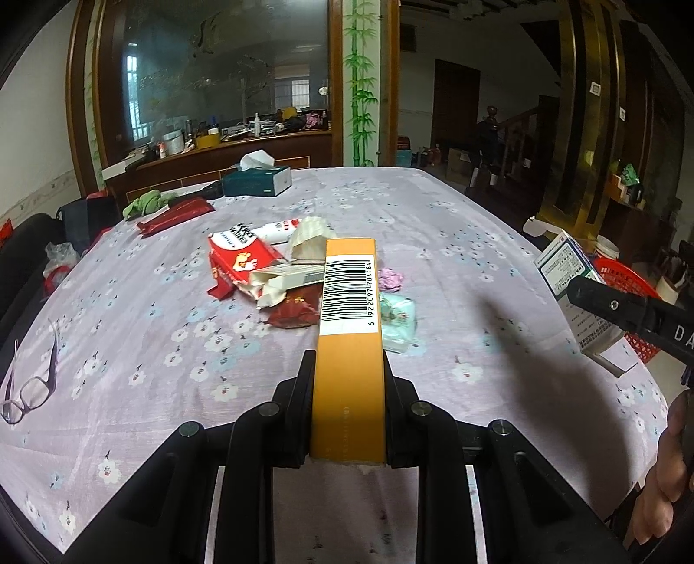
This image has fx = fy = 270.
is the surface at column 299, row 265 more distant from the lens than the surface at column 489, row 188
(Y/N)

N.

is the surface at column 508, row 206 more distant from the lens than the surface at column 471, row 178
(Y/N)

N.

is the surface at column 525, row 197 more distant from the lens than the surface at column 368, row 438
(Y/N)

Y.

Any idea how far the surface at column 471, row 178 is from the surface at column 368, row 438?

12.3 feet.

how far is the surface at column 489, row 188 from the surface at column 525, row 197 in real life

2.1 feet.

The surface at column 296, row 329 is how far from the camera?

0.8 feet.

